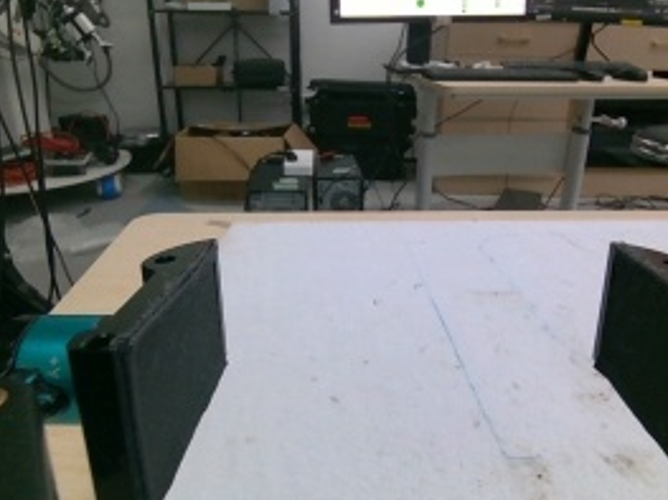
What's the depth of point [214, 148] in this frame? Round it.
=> 254 centimeters.
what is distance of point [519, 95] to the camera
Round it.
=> 142 centimeters.
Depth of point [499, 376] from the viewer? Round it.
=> 25 centimeters.
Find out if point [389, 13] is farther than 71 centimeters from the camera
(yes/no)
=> Yes.
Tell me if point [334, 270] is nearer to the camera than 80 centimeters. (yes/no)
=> Yes.
